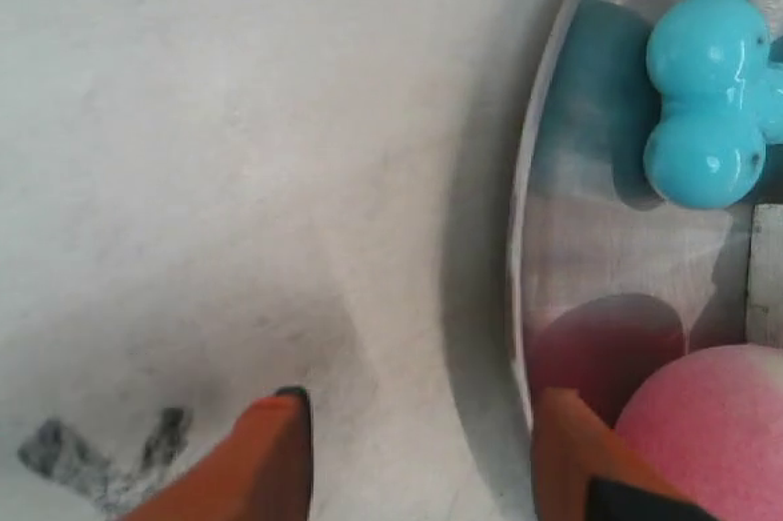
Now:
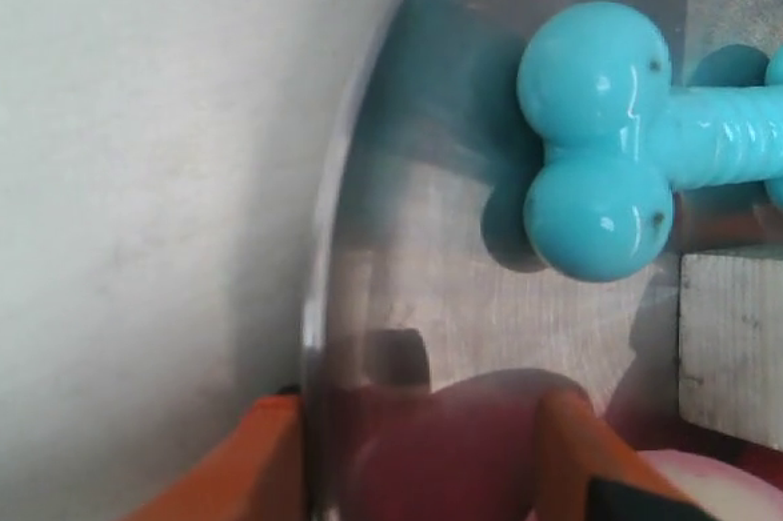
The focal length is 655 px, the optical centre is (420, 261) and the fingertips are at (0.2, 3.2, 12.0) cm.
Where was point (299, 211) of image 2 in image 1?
[491, 139]
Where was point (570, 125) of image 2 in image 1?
[688, 85]
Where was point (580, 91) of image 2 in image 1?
[699, 58]
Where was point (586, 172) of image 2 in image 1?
[699, 122]
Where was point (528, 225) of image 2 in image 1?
[649, 166]
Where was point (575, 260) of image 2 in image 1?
[686, 191]
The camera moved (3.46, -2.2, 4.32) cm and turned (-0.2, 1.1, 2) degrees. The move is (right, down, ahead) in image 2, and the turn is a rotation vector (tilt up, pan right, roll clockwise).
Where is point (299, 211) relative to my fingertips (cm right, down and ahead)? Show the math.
Same point in image 1: (491, 139)
Lens distortion: small
Without the rotation = (491, 139) rotated by (0.2, -1.1, -2) degrees = (474, 135)
Parallax in x = 474 - 299 = 175 px
Pixels from centre = 474 - 420 = 54 px
Depth = (focal length * move right - pixels from centre * move ahead) / parallax = (655 * 3.46 - 54 * 4.32) / 175 = (2266.3 - 233.28) / 175 = 2033.02 / 175 = 11.6 cm
Right of the camera = (x - centre x) * depth / focal length = (299 - 420) * 11.6 / 655 = -2.1 cm
Down from the camera = (y - centre y) * depth / focal length = (211 - 261) * 11.6 / 655 = -0.9 cm
From the fingertips = (right, down, depth) - fingertips = (-2.1, -0.9, 11.6) - (0.2, 3.2, 12.0) = (-2.3, -4.1, -0.4) cm
If I closed now, would that point be between the fingertips? no
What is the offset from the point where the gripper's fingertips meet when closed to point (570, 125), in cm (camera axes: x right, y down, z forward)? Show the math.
Same point in image 1: (688, 85)
Lens distortion: small
Without the rotation = (688, 85) rotated by (0.2, -1.1, -2) degrees = (667, 75)
Parallax in x = 667 - 570 = 97 px
Pixels from centre = 667 - 420 = 247 px
Depth = (focal length * move right - pixels from centre * move ahead) / parallax = (655 * 3.46 - 247 * 4.32) / 97 = (2266.3 - 1067.04) / 97 = 1199.26 / 97 = 12.4 cm
Right of the camera = (x - centre x) * depth / focal length = (570 - 420) * 12.4 / 655 = 2.8 cm
Down from the camera = (y - centre y) * depth / focal length = (125 - 261) * 12.4 / 655 = -2.6 cm
From the fingertips = (right, down, depth) - fingertips = (2.8, -2.6, 12.4) - (0.2, 3.2, 12.0) = (2.6, -5.8, 0.4) cm
If I closed now, would that point be between the fingertips? no
